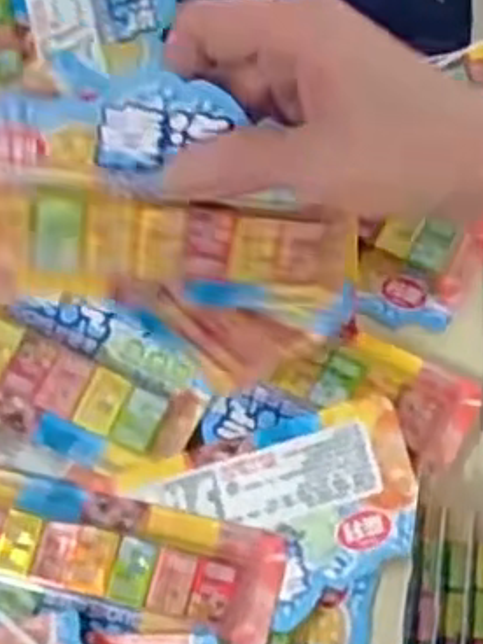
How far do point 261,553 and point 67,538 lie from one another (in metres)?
0.079

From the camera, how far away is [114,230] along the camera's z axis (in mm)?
336

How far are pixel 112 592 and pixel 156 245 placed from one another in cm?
14.3

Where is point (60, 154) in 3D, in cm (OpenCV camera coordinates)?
(-5.7, -5.3, 32.8)

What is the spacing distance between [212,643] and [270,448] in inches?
3.09

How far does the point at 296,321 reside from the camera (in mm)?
385

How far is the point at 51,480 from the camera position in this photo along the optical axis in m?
0.428

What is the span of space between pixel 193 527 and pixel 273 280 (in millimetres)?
110

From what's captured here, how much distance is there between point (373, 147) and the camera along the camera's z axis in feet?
1.022

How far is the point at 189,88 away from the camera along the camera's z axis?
33.3cm

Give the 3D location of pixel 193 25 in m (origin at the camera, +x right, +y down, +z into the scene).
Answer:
(-0.015, -0.093, 0.323)

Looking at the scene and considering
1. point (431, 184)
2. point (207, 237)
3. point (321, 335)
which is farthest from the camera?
point (321, 335)

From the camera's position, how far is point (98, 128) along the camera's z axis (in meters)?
0.330

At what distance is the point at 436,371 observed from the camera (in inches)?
16.54

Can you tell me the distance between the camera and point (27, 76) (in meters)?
0.507

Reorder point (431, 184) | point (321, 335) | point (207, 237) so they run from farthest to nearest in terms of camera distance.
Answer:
point (321, 335) → point (207, 237) → point (431, 184)

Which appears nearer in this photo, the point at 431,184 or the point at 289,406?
the point at 431,184

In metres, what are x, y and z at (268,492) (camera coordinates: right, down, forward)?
(0.011, 0.069, 0.403)

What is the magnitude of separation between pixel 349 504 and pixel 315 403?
0.154ft

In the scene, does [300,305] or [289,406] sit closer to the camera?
[300,305]

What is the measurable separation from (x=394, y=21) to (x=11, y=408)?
258 mm

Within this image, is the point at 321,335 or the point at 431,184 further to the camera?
the point at 321,335

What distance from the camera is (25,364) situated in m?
0.426
